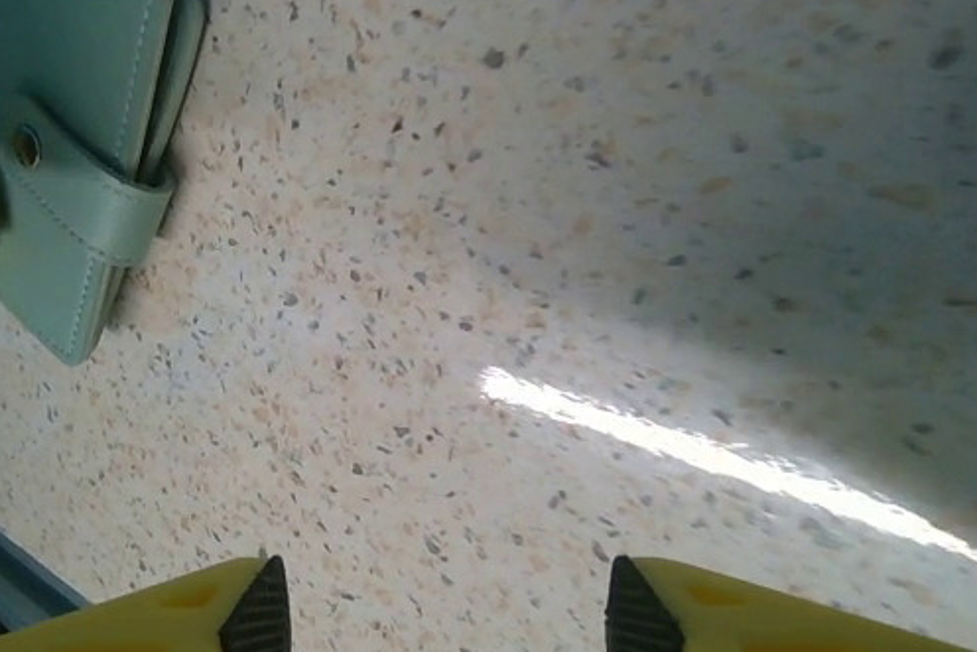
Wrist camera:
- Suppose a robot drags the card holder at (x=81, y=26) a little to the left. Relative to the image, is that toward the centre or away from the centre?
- away from the centre
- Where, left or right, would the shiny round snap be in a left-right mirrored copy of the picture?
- right
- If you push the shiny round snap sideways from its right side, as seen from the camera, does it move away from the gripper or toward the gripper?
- away from the gripper
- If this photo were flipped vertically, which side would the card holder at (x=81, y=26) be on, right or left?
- left
